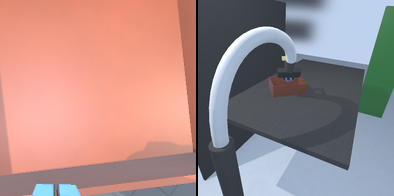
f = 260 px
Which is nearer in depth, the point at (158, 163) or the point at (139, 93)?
The point at (158, 163)
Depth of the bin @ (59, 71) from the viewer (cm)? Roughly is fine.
22 centimetres
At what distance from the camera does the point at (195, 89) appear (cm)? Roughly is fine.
23 centimetres
